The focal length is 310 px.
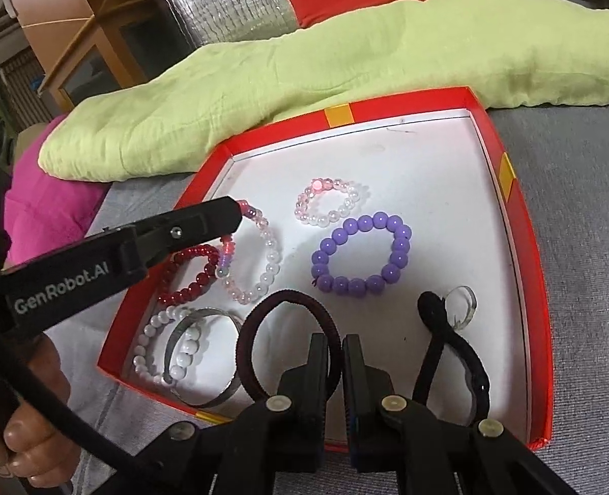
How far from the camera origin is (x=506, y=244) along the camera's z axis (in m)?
0.138

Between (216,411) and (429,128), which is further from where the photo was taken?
(429,128)

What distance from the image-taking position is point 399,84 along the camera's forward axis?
0.795 ft

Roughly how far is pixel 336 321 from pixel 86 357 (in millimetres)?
257

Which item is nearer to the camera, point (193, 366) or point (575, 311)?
point (575, 311)

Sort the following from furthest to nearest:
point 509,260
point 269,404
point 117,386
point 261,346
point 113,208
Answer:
point 113,208
point 117,386
point 261,346
point 509,260
point 269,404

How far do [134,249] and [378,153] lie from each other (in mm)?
198

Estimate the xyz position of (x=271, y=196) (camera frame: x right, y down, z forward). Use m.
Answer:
(-0.027, -0.042, 0.256)

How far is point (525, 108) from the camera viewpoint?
0.219 meters

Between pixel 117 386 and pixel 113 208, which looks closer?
pixel 117 386

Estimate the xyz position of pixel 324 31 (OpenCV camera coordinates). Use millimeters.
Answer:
(18, -244, 292)

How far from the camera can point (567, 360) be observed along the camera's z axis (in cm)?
9.3

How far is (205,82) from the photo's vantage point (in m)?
0.328

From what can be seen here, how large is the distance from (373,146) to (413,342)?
0.172 m

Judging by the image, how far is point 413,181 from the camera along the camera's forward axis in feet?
0.649

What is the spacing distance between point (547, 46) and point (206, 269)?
1.120 feet

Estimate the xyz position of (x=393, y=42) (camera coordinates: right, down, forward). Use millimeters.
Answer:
(90, -222, 274)

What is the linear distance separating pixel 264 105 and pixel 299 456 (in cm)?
29.9

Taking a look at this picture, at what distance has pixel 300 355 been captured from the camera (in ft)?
0.488

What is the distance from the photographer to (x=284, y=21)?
0.704m

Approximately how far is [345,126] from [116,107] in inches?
14.78

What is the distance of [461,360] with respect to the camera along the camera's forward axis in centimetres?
11.2

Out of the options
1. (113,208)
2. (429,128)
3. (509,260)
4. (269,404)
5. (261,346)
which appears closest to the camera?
(269,404)
